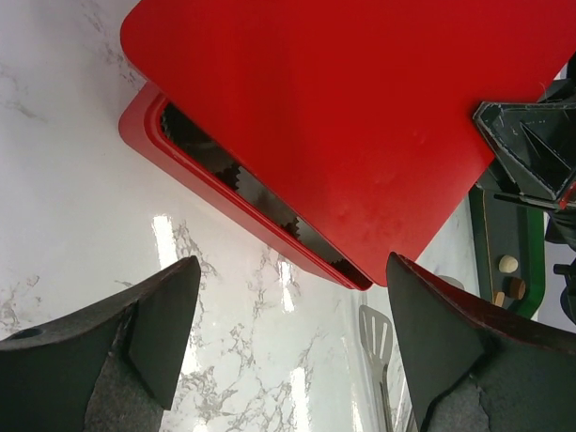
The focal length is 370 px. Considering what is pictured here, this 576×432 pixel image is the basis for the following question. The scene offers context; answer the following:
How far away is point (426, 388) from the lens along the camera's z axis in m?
0.105

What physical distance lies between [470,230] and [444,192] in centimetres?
30.2

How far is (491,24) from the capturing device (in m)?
0.217

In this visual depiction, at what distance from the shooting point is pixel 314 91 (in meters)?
0.184

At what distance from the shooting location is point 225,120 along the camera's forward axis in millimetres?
172

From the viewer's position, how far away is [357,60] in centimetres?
19.0

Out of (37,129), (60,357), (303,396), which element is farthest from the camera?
(303,396)

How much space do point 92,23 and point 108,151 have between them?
0.229 ft

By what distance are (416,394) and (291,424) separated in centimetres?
27.1

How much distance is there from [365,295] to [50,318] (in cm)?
27.5

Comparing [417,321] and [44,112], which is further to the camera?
[44,112]

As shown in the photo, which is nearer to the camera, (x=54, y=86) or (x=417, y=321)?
(x=417, y=321)

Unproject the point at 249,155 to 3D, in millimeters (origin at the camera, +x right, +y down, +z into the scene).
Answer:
(-19, -29, 179)

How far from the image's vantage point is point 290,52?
176mm

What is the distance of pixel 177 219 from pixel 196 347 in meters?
0.097

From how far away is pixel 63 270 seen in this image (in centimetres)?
21.3

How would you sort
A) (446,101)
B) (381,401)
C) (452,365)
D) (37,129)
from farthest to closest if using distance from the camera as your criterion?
1. (381,401)
2. (446,101)
3. (37,129)
4. (452,365)

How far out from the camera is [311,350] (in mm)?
343

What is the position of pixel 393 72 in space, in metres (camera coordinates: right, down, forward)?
(0.057, -0.078, 0.200)

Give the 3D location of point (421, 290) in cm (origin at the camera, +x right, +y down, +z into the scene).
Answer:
(3.9, 2.2, 10.7)

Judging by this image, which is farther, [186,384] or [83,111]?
[186,384]

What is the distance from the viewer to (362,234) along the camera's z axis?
212 mm

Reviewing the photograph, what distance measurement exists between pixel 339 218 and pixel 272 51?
0.092 meters
